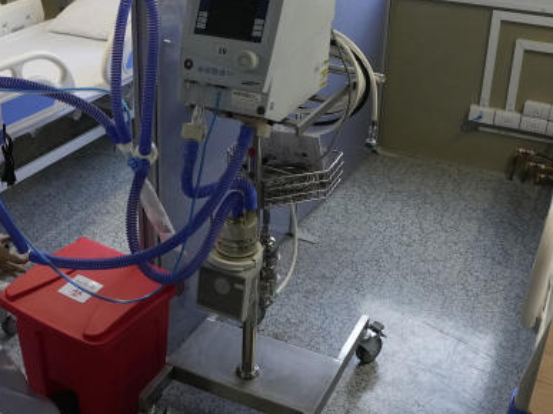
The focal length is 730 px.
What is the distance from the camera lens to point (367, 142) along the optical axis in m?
3.76

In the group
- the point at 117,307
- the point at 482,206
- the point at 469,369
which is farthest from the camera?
the point at 482,206

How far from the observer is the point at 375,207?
3.45 meters

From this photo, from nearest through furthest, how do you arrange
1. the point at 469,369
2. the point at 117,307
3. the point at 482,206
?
1. the point at 117,307
2. the point at 469,369
3. the point at 482,206

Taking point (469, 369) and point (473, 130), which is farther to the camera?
point (473, 130)

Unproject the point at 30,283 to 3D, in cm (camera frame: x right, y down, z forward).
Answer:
(-68, 21, 214)

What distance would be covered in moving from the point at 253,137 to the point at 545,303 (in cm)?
88

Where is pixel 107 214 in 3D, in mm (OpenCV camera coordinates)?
(-750, 30, 3399)

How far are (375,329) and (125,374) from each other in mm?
829

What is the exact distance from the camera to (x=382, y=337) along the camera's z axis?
249cm

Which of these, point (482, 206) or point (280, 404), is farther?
point (482, 206)

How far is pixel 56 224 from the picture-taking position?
3.31 m

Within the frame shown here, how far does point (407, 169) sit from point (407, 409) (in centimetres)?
181

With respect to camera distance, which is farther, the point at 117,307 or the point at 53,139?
the point at 53,139

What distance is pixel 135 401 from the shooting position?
2.20m

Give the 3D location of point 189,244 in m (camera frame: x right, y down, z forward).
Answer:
(-0.26, 0.11, 2.31)

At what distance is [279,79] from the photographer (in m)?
1.62

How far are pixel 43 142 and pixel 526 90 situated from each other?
7.89 feet

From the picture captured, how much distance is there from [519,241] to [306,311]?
1.08 meters

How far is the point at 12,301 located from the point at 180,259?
0.46 meters

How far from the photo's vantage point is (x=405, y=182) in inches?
146

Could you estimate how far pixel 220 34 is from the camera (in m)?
1.63

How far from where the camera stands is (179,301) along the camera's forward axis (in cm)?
239
